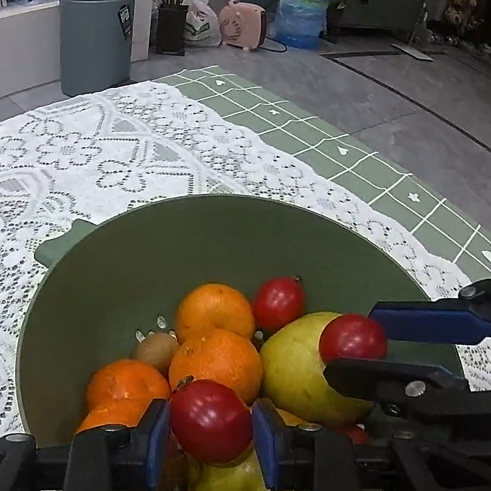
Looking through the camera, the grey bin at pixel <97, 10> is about 106.8 cm away.
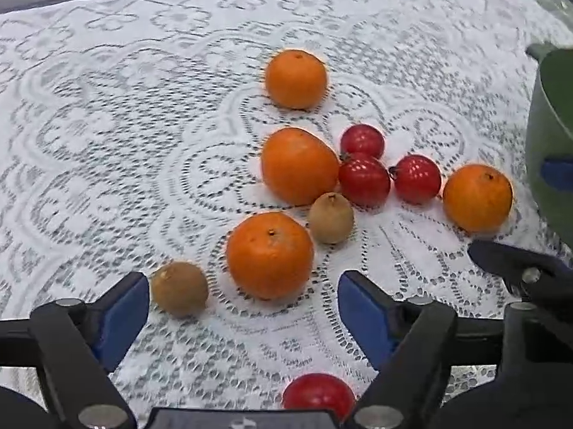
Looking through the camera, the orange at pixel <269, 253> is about 21.6 cm away.
